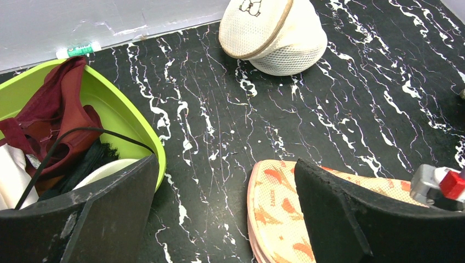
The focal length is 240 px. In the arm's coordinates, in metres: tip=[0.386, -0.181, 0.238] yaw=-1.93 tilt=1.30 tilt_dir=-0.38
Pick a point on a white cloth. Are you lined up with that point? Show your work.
White cloth: pixel (15, 178)
Spot straight below the gripper: (219, 209)
Offset right in the picture ≈ -0.233 m
Offset up in the picture ≈ 0.018 m
Picture right, in the arm's axes = (cos(yaw), sin(yaw)) = (cos(-1.93), sin(-1.93)) = (-0.352, -0.936)
Picture up, in the arm's axes = (-sin(yaw), cos(yaw)) = (0.936, -0.352)
Move = offset right · picture right + offset up · picture up = -0.233 · (-0.352, -0.936) + 0.018 · (0.936, -0.352) = (0.099, 0.212) m
Target = tip + move = (0.386, -0.181) + (0.099, 0.212) = (0.485, 0.031) m
Length of the move = √(0.099² + 0.212²) = 0.234 m
Lined up (within 0.02 m)? 0.234 ≥ 0.02, so no
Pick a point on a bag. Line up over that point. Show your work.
Bag: pixel (272, 33)
Spot straight below the gripper: (219, 209)
Offset right in the picture ≈ 0.073 m
Offset up in the picture ≈ 0.242 m
Picture right, in the arm's axes = (cos(yaw), sin(yaw)) = (cos(-1.93), sin(-1.93)) = (-0.352, -0.936)
Picture up, in the arm's axes = (-sin(yaw), cos(yaw)) = (0.936, -0.352)
Move = offset right · picture right + offset up · picture up = 0.073 · (-0.352, -0.936) + 0.242 · (0.936, -0.352) = (0.201, -0.154) m
Target = tip + move = (0.386, -0.181) + (0.201, -0.154) = (0.587, -0.335) m
Length of the move = √(0.201² + (-0.154)²) = 0.253 m
Lined up already (within 0.02 m)? 0.253 ≥ 0.02, so no
